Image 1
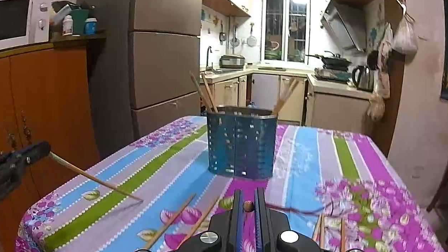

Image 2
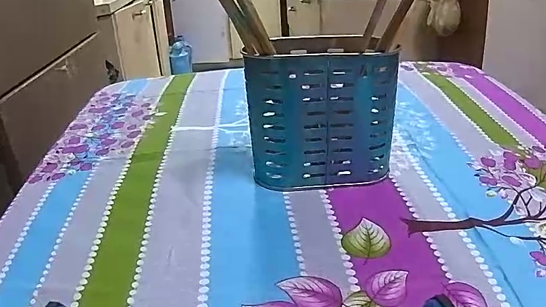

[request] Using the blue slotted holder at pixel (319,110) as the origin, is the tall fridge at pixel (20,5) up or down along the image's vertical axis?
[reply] up
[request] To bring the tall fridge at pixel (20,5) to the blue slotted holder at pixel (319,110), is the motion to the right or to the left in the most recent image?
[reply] right
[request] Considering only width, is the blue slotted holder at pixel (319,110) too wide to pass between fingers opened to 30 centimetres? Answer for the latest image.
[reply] no
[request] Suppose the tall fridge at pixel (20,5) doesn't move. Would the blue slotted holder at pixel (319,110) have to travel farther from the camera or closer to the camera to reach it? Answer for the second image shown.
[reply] farther
